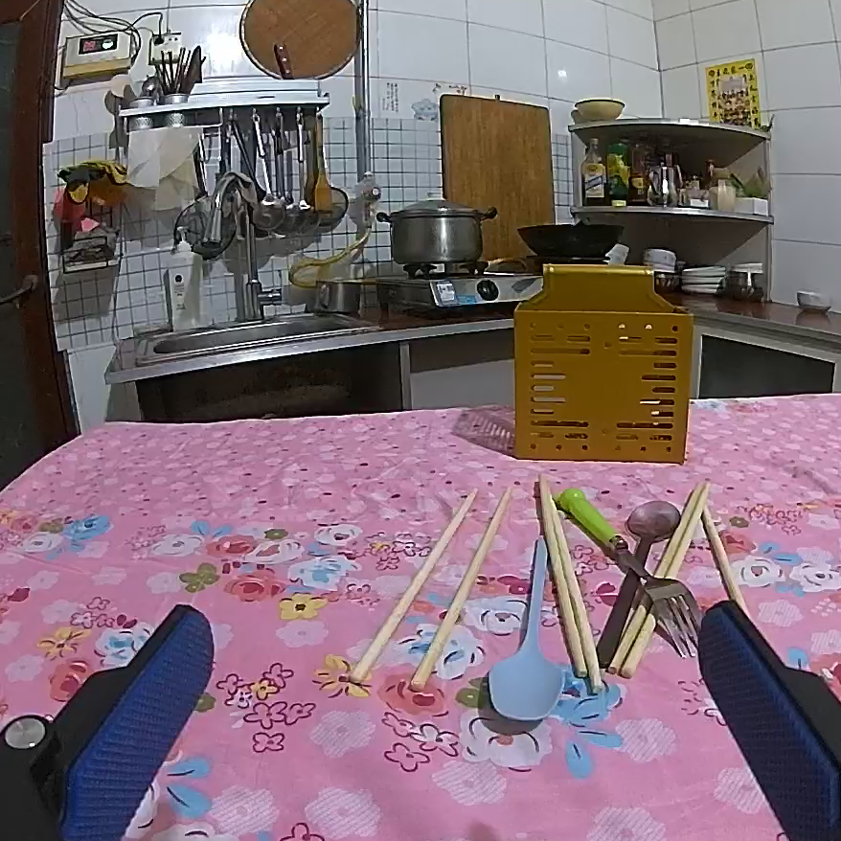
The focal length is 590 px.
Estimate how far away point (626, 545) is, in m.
0.339
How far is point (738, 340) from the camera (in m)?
1.466
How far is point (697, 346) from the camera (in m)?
1.611
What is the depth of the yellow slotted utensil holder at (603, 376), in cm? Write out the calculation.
Physical span: about 15.1 cm
Edge pixels: (513, 361), (691, 365)
Span in the image = sqrt((691 - 513)^2 + (365 - 361)^2) = 178 px
Distance from the camera = focal length * physical span / span in the image = 590 * 15.1 / 178 = 50.1 cm
